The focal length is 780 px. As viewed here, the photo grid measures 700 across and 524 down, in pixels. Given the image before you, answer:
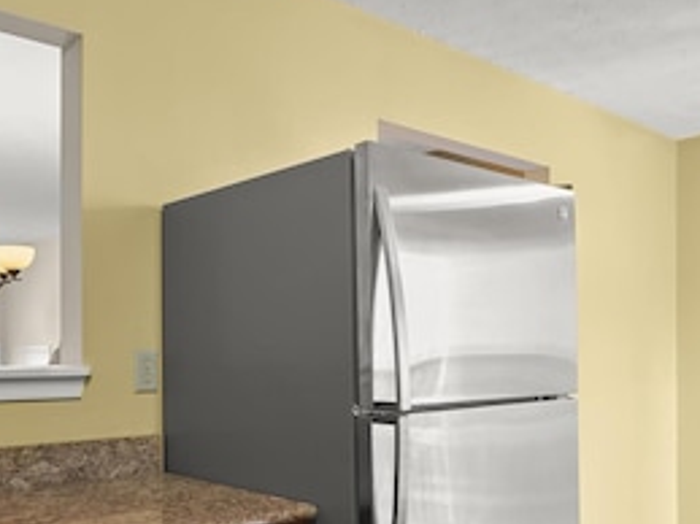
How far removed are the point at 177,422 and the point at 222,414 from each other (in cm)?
21

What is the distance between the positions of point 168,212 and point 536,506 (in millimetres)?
1228

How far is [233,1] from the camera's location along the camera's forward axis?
7.91 feet

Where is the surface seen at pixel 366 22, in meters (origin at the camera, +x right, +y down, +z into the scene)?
(0.03, -0.81, 2.86)

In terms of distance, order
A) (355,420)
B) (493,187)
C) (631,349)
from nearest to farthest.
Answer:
(355,420), (493,187), (631,349)

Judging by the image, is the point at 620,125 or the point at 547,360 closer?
the point at 547,360

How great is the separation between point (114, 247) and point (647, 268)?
320 cm

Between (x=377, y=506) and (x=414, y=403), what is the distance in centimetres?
23

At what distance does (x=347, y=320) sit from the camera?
1625 mm

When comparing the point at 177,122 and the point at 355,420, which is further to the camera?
the point at 177,122

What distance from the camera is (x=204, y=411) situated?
6.38ft

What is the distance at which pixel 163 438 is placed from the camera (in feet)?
6.74

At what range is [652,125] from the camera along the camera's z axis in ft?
14.6

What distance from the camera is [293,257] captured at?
69.0 inches

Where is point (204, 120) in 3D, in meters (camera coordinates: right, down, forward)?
(-0.44, -0.41, 2.29)

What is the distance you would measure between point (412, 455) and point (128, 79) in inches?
49.4

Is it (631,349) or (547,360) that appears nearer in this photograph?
(547,360)

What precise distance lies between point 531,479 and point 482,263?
56cm

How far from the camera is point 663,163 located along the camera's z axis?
463cm

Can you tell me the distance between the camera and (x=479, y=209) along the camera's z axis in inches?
75.1

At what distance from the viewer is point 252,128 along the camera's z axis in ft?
7.98

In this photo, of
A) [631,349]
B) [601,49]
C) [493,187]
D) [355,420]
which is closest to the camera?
[355,420]

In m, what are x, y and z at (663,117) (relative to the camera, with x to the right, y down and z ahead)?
(1.52, -0.69, 4.30)
